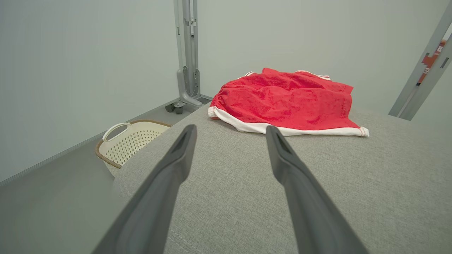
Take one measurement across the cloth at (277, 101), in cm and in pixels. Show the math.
Real size ≈ 29.0 cm
Edge pixels: (213, 97), (350, 107)
Size in the image = √((350 - 213)² + (107 - 97)²) = 137 px
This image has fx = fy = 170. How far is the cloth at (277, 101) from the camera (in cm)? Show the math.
Distance = focal length · real size / size in the image = 170 · 29.0 / 137 = 36.0 cm
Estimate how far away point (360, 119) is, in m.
0.377
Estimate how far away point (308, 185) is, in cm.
6.6
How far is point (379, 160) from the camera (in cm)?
26.5
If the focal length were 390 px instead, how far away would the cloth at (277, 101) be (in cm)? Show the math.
Distance = focal length · real size / size in the image = 390 · 29.0 / 137 = 82.6 cm
